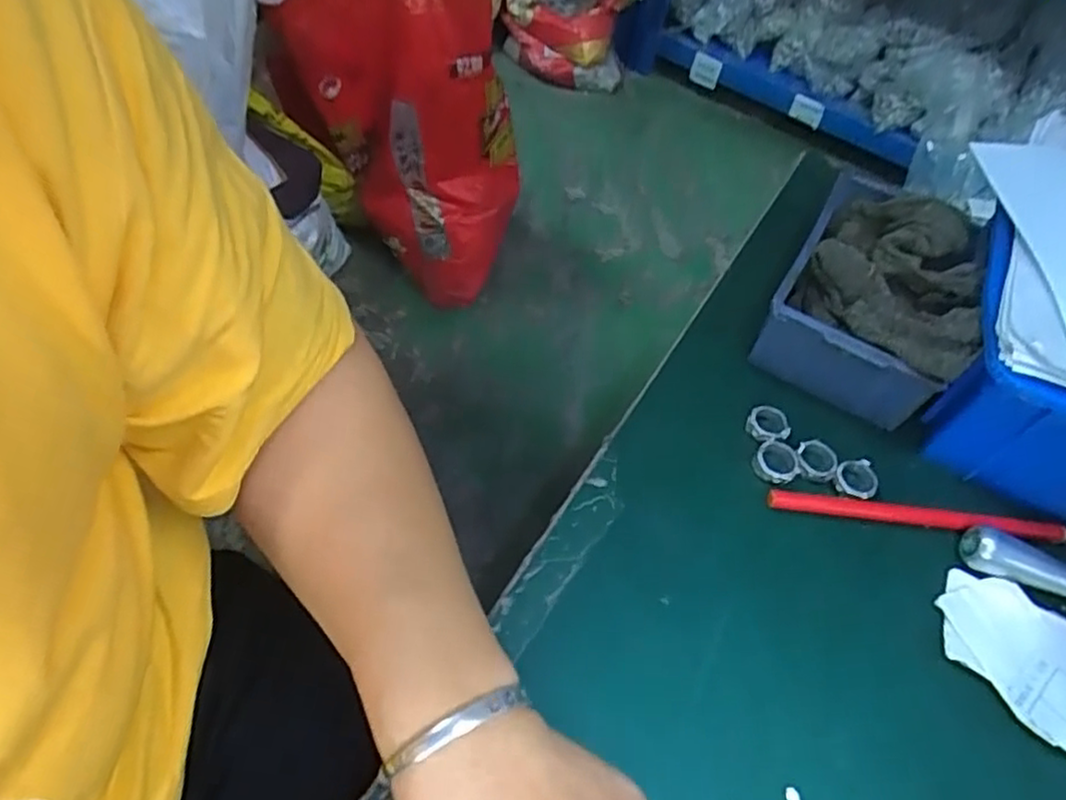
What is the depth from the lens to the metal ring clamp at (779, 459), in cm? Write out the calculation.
Opposite edges: (752, 463), (798, 463)
True size parallel to the image plane ≈ 2.4 cm
Size in pixels = 798 − 752 = 46 px
Focal length ≈ 680 px
Depth = focal length × true size / size in pixels = 680 × 2.4 / 46 = 35.5 cm
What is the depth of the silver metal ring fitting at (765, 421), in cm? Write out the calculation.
Opposite edges: (745, 426), (790, 426)
True size parallel to the image plane ≈ 2.4 cm
Size in pixels = 790 − 745 = 45 px
Depth = focal length × true size / size in pixels = 680 × 2.4 / 45 = 36.3 cm
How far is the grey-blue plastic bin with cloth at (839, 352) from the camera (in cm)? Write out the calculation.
Opposite edges: (894, 187), (795, 386)
True size parallel to the image plane ≈ 12.9 cm
Size in pixels = √((894 − 795)² + (386 − 187)²) = 222 px
Depth = focal length × true size / size in pixels = 680 × 12.9 / 222 = 39.5 cm
